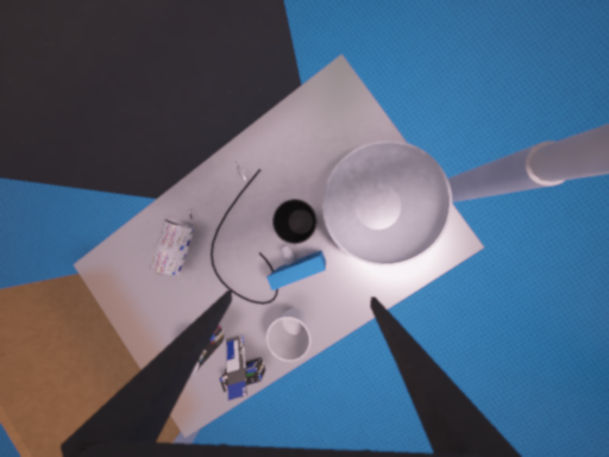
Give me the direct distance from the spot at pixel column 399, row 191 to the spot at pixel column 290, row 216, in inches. roughly 10 inches
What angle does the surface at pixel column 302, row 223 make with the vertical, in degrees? roughly 89 degrees
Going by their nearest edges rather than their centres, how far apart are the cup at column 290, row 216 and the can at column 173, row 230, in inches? roughly 8 inches
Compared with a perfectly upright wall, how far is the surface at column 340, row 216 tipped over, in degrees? roughly 52 degrees
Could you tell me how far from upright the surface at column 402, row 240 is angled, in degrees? roughly 50 degrees
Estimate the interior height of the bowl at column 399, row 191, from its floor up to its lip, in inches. roughly 3 inches
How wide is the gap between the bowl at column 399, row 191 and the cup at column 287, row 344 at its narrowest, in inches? roughly 6 inches
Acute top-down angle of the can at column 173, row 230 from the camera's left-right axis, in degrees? roughly 71 degrees
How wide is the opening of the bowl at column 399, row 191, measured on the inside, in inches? roughly 9 inches
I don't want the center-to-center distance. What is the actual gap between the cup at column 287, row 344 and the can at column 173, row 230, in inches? roughly 10 inches
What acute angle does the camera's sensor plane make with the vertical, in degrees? roughly 84 degrees
